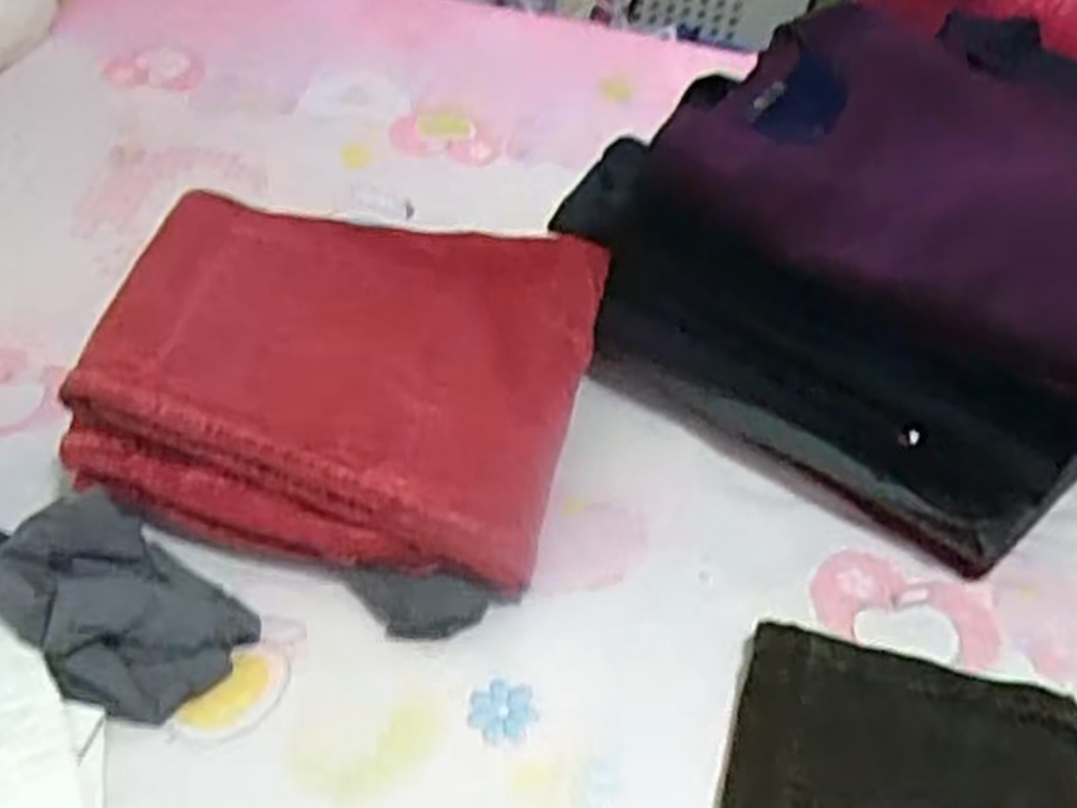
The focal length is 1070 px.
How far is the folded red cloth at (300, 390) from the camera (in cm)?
68.9
